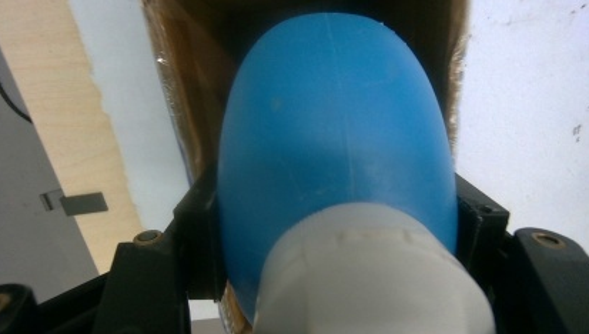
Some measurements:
Need depth of the blue-printed cardboard box located at (180, 104) from the camera. [centimetres]
=> roughly 10.8 cm
Work out how far point (146, 149) is from the blue-printed cardboard box located at (180, 104). [centimetres]
=> roughly 20.2 cm
please estimate depth for point (180, 63)
[centimetres]
=> roughly 10.9 cm
Please tell me the depth of point (167, 119) as seen from the camera. [centimetres]
=> roughly 27.5 cm
depth of point (56, 251)
[centimetres]
=> roughly 110.5 cm
Compute the depth of point (516, 196) in camera coordinates. [centimetres]
=> roughly 29.9 cm
